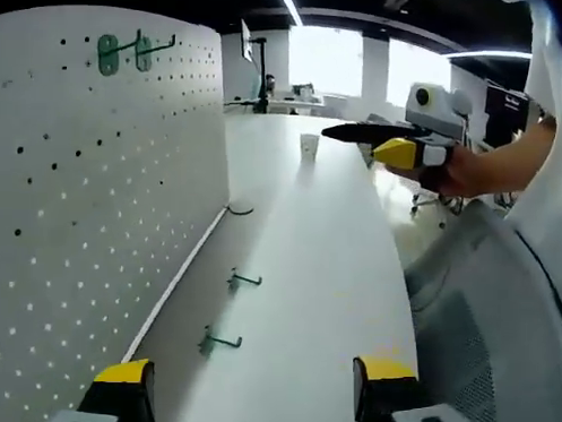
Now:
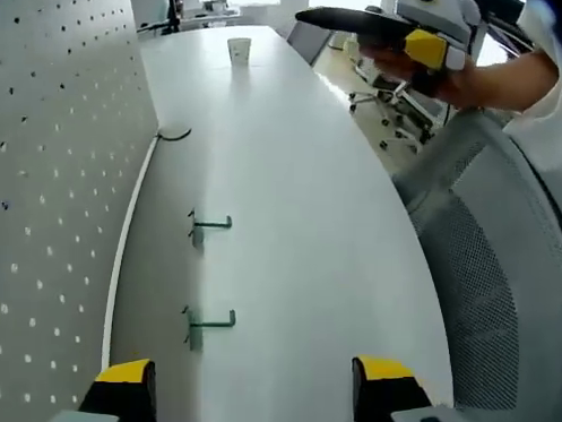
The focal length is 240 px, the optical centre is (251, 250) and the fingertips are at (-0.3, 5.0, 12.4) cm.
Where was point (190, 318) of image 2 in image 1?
[208, 333]
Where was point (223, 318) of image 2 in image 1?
[232, 340]
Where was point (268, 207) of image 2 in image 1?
[293, 276]
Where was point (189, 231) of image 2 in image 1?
[229, 279]
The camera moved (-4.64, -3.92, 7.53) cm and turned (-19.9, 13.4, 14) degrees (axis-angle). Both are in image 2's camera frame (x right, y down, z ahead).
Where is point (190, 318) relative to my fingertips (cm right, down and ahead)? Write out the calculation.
Same point in image 1: (208, 333)
Lens distortion: small
Corrected for the turn = (208, 333) rotated by (19.9, -13.4, -14) degrees = (163, 264)
Parallax in y = 264 − 318 = -54 px
Pixels from centre = 264 − 250 = 14 px
Depth = (focal length × move down − pixels from centre × move ahead) / parallax = (240 × (-3.92) − 14 × 7.53) / (-54) = (-940.8 − 105.42) / (-54) = -1046.22 / (-54) = 19.4 cm
Right of the camera ≈ -5.2 cm
Down from the camera ≈ 5.9 cm
From the fingertips = (right, down, depth) − fingertips = (-5.2, 5.9, 19.4) − (-0.3, 5.0, 12.4) = (-4.9, 0.9, 7.0) cm
Between the fingers? no
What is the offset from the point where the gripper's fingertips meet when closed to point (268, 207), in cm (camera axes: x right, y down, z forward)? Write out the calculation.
Same point in image 1: (293, 276)
Lens distortion: small
Corrected for the turn = (293, 276) rotated by (19.9, -13.4, -14) degrees = (231, 188)
Parallax in x = 231 − 268 = -37 px
Pixels from centre = 231 − 251 = -20 px
Depth = (focal length × move right − pixels from centre × move ahead) / parallax = (240 × (-4.64) − (-20) × 7.53) / (-37) = (-1113.6 − (-150.6)) / (-37) = -963 / (-37) = 26.0 cm
Right of the camera = (x − centre x) × depth / focal length = (268 − 251) × 26.0 / 240 = 1.8 cm
Down from the camera = (y − centre y) × depth / focal length = (207 − 250) × 26.0 / 240 = -4.7 cm
From the fingertips = (right, down, depth) − fingertips = (1.8, -4.7, 26.0) − (-0.3, 5.0, 12.4) = (2.1, -9.7, 13.6) cm
Between the fingers? no
